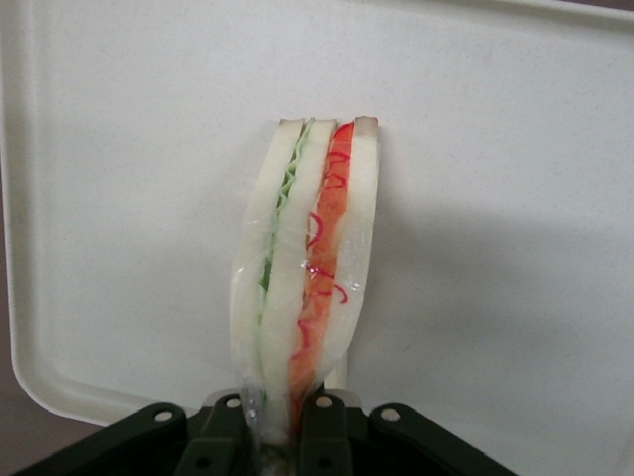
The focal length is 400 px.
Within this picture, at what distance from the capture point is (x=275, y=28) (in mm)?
187

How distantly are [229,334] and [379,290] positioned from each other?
3.61 inches

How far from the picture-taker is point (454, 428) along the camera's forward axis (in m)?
0.227

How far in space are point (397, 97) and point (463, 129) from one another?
3.5 centimetres

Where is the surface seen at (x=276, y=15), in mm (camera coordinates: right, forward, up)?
(-19, 186, 103)

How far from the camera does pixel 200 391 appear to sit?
24.5 cm

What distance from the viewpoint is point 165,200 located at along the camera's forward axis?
216 millimetres

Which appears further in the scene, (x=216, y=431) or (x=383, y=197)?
(x=383, y=197)

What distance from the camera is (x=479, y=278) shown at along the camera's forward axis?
8.02 inches

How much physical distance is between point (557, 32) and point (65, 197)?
260mm

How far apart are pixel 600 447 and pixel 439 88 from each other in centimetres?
21.6

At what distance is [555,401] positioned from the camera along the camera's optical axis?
215 millimetres

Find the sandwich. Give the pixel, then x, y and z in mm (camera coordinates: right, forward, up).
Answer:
(309, 271), at (-3, 131, -11)

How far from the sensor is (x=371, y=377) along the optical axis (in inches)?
8.90

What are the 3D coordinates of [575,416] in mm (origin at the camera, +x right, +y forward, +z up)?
(143, 216, -99)

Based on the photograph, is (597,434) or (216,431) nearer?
(216,431)

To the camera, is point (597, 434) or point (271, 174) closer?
point (271, 174)

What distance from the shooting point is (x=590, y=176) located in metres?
0.185
